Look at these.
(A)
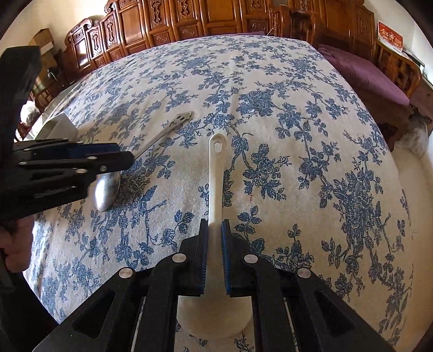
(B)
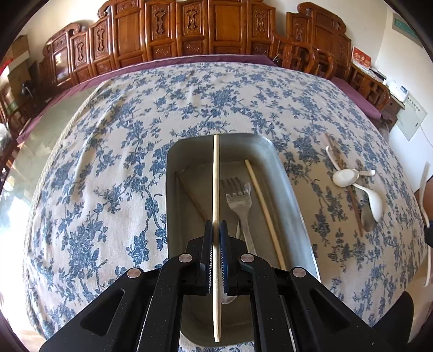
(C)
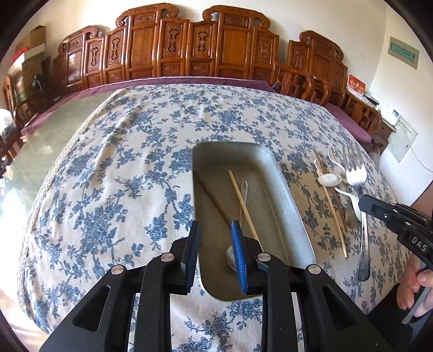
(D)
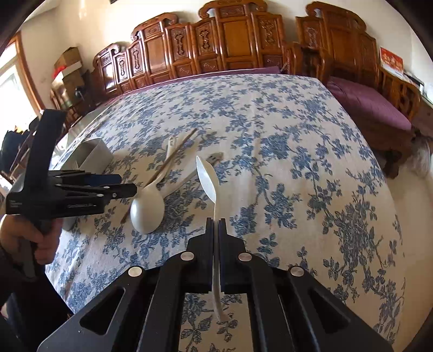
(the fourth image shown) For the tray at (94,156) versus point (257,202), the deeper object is the tray at (94,156).
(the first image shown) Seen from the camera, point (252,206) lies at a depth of 14 cm.
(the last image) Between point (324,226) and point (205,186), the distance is 14 cm.
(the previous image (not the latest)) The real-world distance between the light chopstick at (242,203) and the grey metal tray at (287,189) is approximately 7 cm.
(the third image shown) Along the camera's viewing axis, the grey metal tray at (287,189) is 20 cm out.
